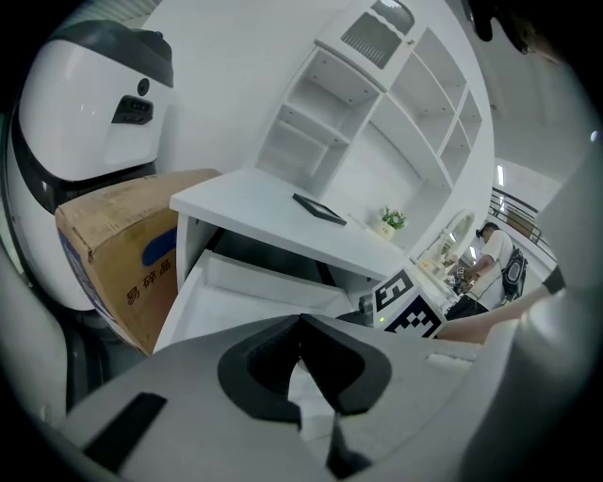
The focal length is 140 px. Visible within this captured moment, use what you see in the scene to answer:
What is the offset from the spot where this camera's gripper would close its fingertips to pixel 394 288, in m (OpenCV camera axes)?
(0.100, 0.001, 0.033)

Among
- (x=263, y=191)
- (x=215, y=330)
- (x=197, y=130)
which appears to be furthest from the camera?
(x=197, y=130)

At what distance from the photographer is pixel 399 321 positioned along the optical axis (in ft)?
0.364

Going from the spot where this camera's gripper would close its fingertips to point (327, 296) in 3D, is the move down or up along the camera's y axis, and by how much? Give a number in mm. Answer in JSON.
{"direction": "down", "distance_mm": 84}

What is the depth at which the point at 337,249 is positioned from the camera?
225 millimetres

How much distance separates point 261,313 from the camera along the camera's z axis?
0.277 meters

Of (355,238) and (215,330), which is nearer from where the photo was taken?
(215,330)

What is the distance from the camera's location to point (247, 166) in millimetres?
442

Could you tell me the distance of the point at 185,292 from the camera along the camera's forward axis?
161 millimetres

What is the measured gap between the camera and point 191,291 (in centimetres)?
17.2

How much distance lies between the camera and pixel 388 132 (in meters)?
0.558

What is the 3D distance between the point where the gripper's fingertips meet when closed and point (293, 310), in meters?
0.245

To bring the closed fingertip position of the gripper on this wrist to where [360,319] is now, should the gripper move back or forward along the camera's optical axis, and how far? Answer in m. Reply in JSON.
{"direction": "forward", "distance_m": 0.080}

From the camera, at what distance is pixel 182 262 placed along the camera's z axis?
181mm

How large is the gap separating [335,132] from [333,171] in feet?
0.453

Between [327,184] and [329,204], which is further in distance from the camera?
[329,204]

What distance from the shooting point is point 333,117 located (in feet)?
1.791

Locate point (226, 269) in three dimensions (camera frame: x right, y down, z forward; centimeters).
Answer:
(-14.2, 5.4, 25.3)

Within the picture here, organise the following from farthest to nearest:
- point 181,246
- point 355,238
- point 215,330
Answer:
point 355,238
point 215,330
point 181,246

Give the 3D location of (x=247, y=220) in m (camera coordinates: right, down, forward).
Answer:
(-0.062, -0.024, 0.158)

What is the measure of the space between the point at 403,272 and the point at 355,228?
0.422 meters

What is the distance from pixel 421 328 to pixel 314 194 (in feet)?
1.821

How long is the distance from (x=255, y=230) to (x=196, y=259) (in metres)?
0.182

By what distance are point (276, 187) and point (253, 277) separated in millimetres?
269

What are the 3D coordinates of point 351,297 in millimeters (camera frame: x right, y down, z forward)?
(135, 148, 347)

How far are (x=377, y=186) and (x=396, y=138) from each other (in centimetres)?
29.5

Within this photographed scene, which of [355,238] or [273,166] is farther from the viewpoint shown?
[273,166]
